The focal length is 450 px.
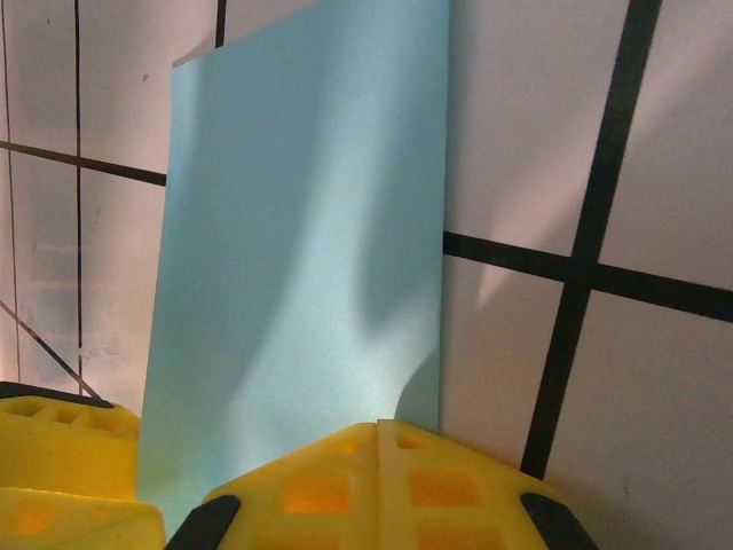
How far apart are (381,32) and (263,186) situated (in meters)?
0.046

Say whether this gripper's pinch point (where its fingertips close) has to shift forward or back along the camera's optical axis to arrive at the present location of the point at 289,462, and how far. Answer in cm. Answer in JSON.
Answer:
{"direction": "back", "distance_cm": 2.0}

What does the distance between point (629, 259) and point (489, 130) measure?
30 mm

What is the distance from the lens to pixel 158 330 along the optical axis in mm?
154

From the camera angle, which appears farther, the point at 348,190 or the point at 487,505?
the point at 348,190

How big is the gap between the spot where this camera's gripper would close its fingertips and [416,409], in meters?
0.012

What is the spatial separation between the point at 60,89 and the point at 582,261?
0.725 ft

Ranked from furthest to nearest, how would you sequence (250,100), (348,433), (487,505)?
(250,100), (348,433), (487,505)

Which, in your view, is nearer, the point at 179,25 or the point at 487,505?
the point at 487,505

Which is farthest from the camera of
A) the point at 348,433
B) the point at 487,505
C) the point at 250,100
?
the point at 250,100

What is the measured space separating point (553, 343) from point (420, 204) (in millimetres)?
34

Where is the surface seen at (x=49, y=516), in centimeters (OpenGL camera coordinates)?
(-7.2, -5.4, -10.2)

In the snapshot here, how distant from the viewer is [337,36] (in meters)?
0.093

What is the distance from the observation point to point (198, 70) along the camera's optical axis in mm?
126

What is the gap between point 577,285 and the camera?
6.9cm

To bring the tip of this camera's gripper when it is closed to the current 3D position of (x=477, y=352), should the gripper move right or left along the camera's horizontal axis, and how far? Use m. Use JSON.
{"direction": "right", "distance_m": 0.018}

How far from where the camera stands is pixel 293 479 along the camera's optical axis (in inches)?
2.77

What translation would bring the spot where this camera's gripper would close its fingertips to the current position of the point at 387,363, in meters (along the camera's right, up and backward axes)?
(0.002, 0.017, 0.000)

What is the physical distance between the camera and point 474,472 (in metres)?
0.069

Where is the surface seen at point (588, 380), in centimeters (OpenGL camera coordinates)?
(3.4, -1.5, -6.9)

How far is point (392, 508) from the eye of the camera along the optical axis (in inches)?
2.37

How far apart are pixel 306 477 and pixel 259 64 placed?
9.4cm

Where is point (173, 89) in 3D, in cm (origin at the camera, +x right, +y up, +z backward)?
(-5.8, 5.7, -13.5)

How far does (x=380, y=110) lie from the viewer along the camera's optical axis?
0.088 m

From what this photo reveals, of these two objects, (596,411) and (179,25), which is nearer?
(596,411)

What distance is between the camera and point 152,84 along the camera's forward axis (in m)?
0.143
